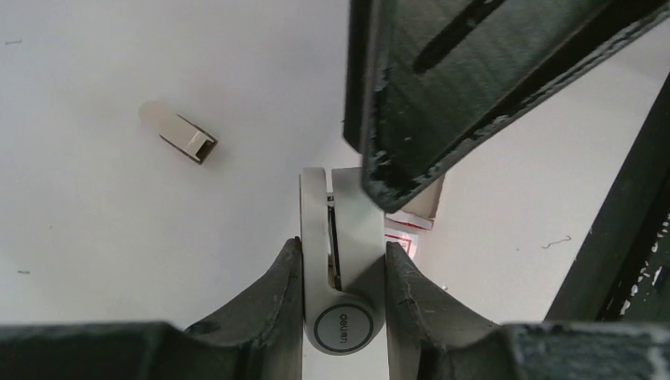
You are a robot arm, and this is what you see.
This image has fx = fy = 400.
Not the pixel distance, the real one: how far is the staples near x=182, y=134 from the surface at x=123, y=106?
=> 4.3 inches
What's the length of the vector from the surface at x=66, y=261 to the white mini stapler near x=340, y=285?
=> 13.6 inches
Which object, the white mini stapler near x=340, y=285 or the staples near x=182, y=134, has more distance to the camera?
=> The staples
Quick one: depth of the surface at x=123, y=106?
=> 16.2 inches
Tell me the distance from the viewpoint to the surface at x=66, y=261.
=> 14.7 inches
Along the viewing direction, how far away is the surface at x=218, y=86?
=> 15.5 inches
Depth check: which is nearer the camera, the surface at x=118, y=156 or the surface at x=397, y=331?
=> The surface at x=397, y=331
